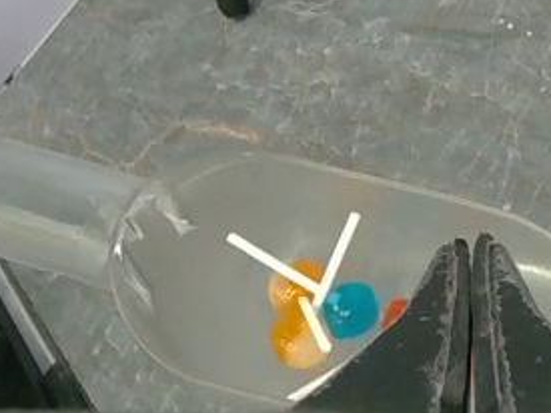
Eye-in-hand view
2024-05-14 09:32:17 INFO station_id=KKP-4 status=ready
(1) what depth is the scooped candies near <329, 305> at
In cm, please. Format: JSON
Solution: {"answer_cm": 21.2}
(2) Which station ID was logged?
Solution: KKP-4
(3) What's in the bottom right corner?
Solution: It's a pair of dark, worn gripper fingers.
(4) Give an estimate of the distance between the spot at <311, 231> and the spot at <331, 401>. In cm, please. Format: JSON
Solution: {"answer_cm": 13.5}
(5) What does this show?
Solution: A robot's dark gripper is near a clear plastic scoop holding orange, blue and red candies with white sticks.
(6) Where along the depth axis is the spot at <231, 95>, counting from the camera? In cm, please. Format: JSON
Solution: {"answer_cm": 54.9}
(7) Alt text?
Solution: Colorful candies on white sticks lie in a clear scoop on a grey surface.
